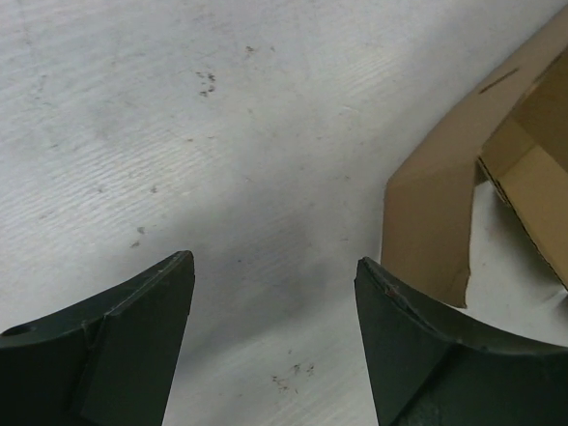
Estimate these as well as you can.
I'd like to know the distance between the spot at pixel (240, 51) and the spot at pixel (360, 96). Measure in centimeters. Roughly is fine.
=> 7 cm
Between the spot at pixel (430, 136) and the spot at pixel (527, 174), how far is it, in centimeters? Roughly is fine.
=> 8 cm
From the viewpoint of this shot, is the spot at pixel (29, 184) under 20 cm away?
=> yes
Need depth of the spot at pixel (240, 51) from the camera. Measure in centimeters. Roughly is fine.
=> 18 cm
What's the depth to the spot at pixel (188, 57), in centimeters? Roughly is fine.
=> 18 cm
